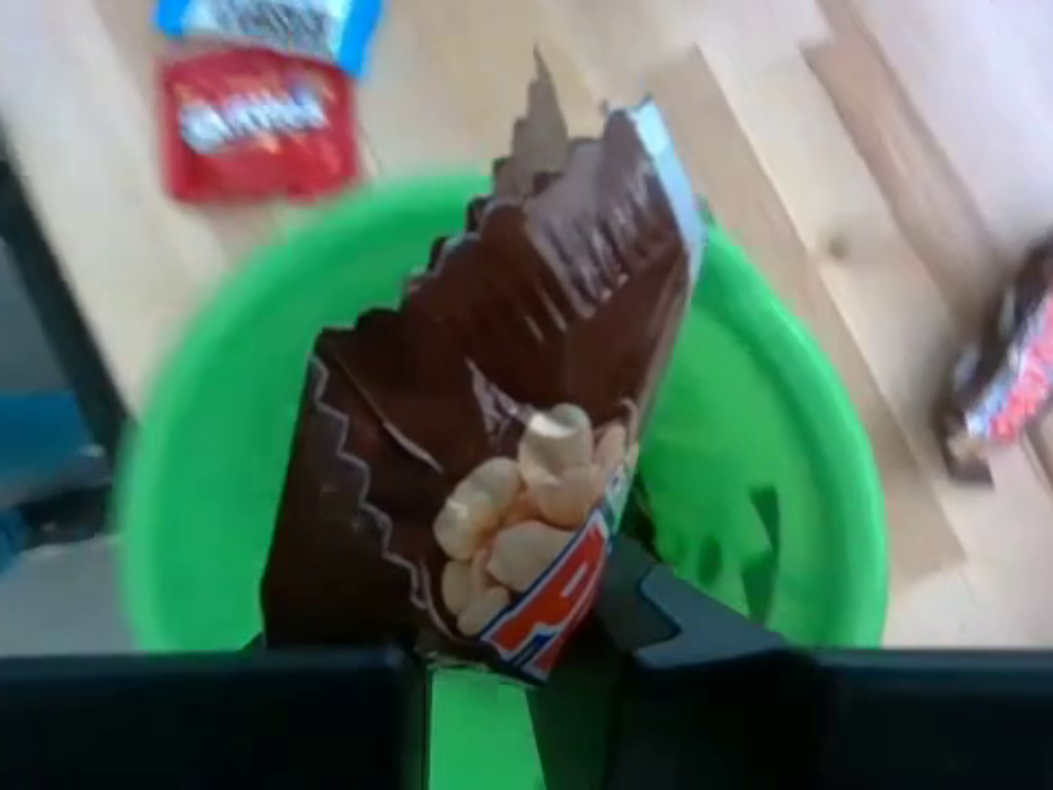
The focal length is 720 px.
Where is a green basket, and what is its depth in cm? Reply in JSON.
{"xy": [757, 470], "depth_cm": 17.7}
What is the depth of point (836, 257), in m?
0.26
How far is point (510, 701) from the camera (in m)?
0.22
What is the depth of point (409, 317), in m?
0.07
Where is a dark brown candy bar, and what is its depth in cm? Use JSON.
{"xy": [1014, 369], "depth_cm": 23.2}
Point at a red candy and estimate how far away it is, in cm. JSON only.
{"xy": [259, 106], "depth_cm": 29.0}
